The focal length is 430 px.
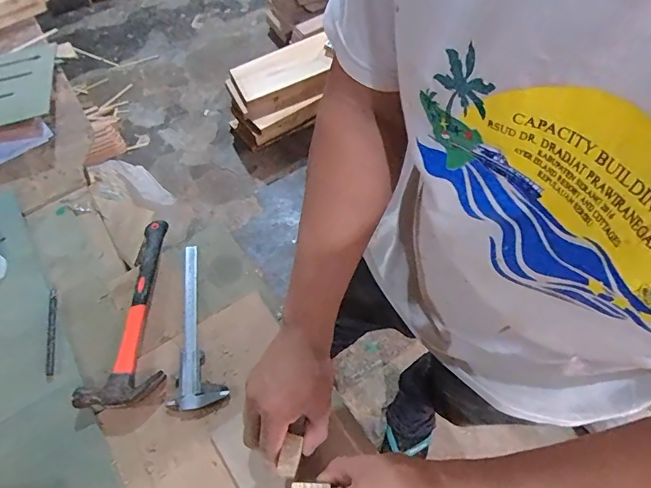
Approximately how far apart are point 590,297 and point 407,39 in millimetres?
184

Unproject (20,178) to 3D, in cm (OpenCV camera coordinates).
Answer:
(-53.5, -11.6, 70.5)

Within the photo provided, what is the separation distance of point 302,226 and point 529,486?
0.914ft

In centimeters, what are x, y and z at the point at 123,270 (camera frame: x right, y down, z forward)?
(-30.3, 3.9, 61.2)

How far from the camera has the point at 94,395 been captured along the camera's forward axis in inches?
19.25

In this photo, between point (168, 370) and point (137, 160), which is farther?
point (137, 160)

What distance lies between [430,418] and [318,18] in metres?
1.552

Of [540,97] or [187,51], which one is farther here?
[187,51]

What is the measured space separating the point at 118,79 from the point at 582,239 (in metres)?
2.247

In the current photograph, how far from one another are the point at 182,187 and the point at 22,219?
3.192ft

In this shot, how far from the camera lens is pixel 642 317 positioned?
0.766ft

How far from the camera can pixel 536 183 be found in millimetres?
263

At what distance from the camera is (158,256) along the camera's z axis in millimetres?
604

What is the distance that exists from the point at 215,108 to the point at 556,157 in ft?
5.869

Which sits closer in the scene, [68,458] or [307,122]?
[68,458]

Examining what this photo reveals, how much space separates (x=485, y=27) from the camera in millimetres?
214

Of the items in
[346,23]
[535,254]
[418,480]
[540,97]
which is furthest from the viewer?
[418,480]

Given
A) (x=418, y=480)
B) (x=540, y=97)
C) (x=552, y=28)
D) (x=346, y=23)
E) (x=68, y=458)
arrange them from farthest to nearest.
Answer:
1. (x=68, y=458)
2. (x=418, y=480)
3. (x=346, y=23)
4. (x=540, y=97)
5. (x=552, y=28)

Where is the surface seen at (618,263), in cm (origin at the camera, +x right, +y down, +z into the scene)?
(14.5, 1.0, 22.5)

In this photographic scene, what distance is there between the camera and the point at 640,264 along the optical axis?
0.214m

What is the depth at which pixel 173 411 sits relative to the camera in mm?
494

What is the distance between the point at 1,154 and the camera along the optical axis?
0.727 meters

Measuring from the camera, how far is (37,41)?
89.3 cm
